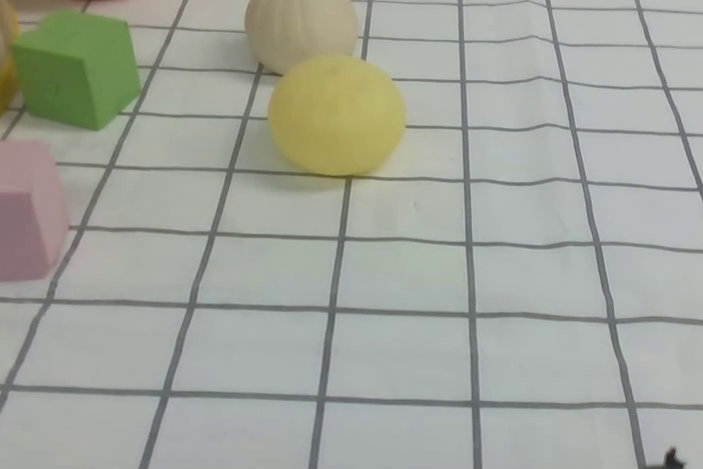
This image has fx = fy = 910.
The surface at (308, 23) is 3 cm above the table.
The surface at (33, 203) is 3 cm above the table.
